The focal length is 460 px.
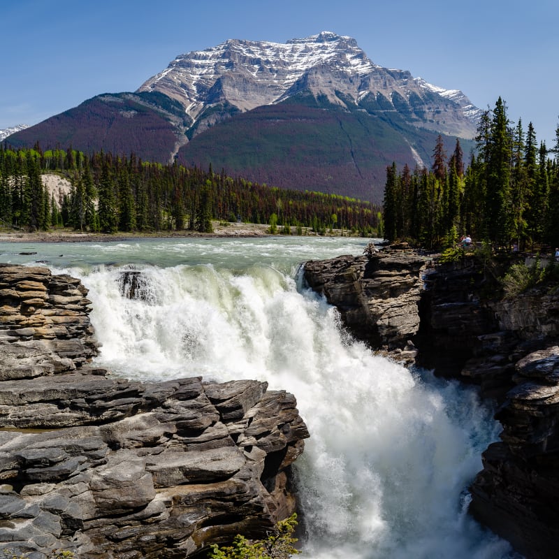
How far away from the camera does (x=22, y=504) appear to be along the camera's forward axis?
13891 mm

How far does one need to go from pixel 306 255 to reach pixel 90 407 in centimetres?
3801

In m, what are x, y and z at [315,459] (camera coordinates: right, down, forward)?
(1.90, 9.48, 24.23)

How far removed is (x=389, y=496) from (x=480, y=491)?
172 inches

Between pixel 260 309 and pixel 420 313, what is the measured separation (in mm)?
13075

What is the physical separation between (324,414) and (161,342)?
1094 cm

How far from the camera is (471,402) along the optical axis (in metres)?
29.4

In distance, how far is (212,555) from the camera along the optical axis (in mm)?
14852

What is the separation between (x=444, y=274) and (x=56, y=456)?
29756mm

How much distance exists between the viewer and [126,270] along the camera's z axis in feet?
105

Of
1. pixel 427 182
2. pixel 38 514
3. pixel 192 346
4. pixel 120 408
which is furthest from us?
pixel 427 182

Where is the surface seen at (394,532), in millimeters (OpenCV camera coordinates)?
(5444, 11963, 21781)

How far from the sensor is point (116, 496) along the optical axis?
597 inches

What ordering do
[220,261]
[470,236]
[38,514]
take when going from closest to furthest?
[38,514] < [220,261] < [470,236]

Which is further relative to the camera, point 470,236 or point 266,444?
point 470,236

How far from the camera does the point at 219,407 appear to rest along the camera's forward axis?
66.9 ft

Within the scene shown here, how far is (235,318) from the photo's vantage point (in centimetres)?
3155

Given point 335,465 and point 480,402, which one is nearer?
point 335,465

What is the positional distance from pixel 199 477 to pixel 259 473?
363 cm

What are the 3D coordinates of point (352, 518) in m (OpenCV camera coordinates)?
(3.55, 11.61, 22.38)

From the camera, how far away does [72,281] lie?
92.6ft

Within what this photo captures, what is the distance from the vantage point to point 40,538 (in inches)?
516

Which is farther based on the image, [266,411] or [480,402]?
[480,402]
